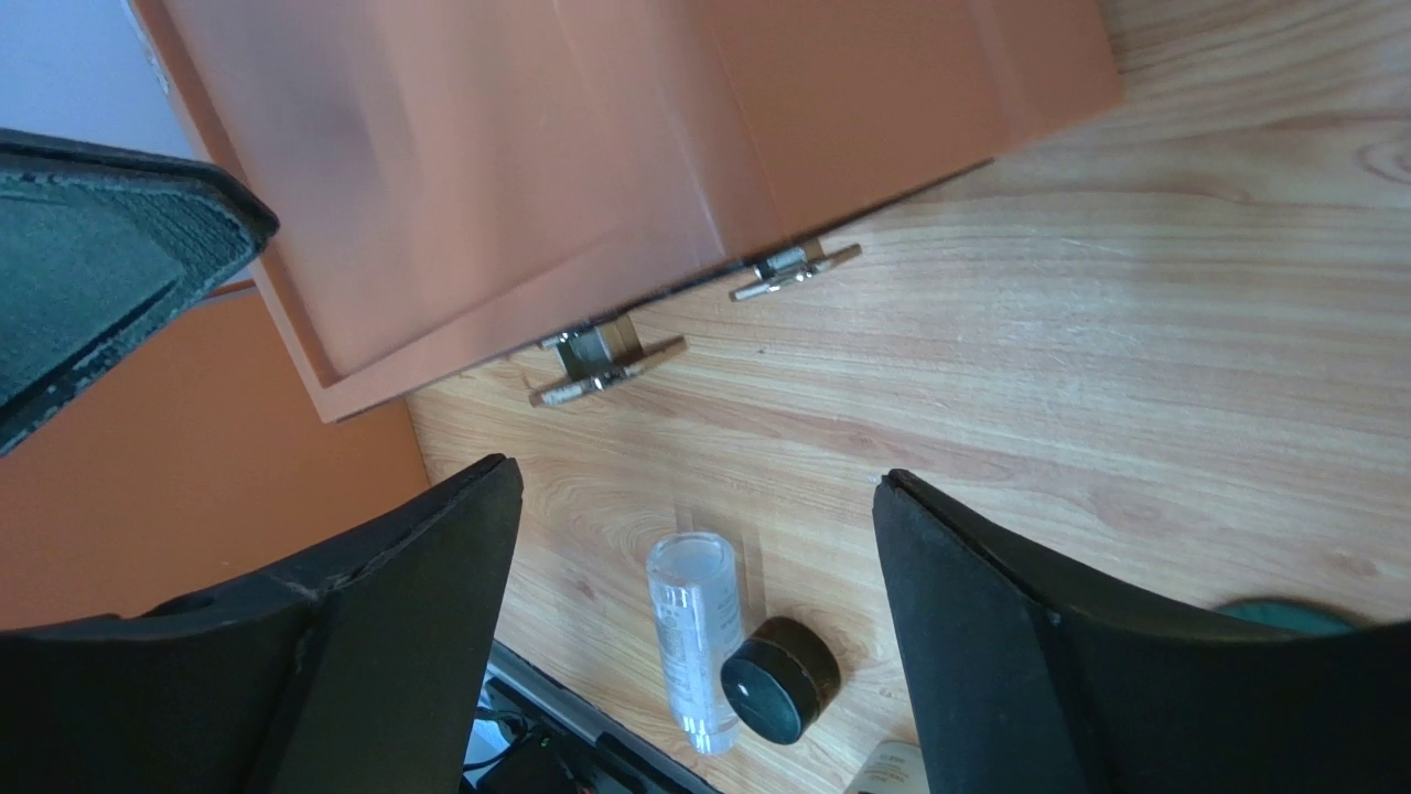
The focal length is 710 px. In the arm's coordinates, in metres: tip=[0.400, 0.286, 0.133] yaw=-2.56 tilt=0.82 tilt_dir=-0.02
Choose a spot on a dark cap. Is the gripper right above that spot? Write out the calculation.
Dark cap: at (781, 676)
Spot straight below the gripper: (931, 328)
Gap right in the picture ≈ -0.035 m
Gap up in the picture ≈ -0.160 m
Picture right, in the arm's axes = (cos(yaw), sin(yaw)) = (cos(-2.56), sin(-2.56)) = (-0.836, -0.549)
Picture up, in the arm's axes = (-sin(yaw), cos(yaw)) = (0.549, -0.836)
Move = gap right × picture right + gap up × picture up = -0.035 × (-0.836, -0.549) + (-0.160) × (0.549, -0.836) = (-0.059, 0.153) m
New position = tip + move = (0.400, 0.286) + (-0.059, 0.153) = (0.341, 0.439) m
Distance to move = √((-0.059)² + 0.153²) = 0.164 m
Lined up (within 0.02 m)? 0.164 ≥ 0.02, so no
